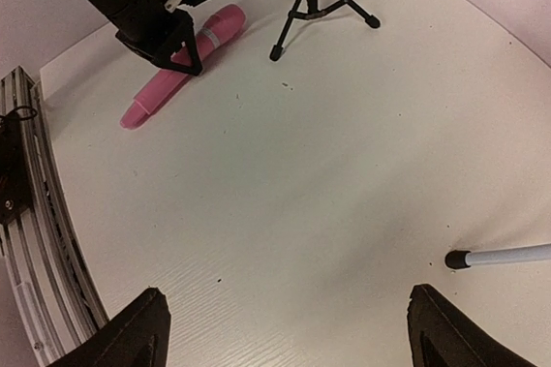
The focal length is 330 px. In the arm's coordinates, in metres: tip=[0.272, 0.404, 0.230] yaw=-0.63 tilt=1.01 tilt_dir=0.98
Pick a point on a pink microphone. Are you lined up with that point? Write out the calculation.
Pink microphone: at (223, 26)
Where the gripper would land if lowered straight down: (304, 316)
Gap right in the picture ≈ -0.102 m
Gap up in the picture ≈ 0.370 m
Picture right, in the arm's axes = (cos(yaw), sin(yaw)) = (cos(-0.63), sin(-0.63)) = (0.808, -0.589)
Picture up, in the arm's axes = (-sin(yaw), cos(yaw)) = (0.589, 0.808)
Move = gap right · picture right + gap up · picture up = -0.102 · (0.808, -0.589) + 0.370 · (0.589, 0.808) = (0.136, 0.359) m
New position = tip + move = (0.272, 0.404) + (0.136, 0.359) = (0.408, 0.763) m
Distance to move = √(0.136² + 0.359²) = 0.384 m
Lined up (within 0.02 m)? 0.384 ≥ 0.02, so no
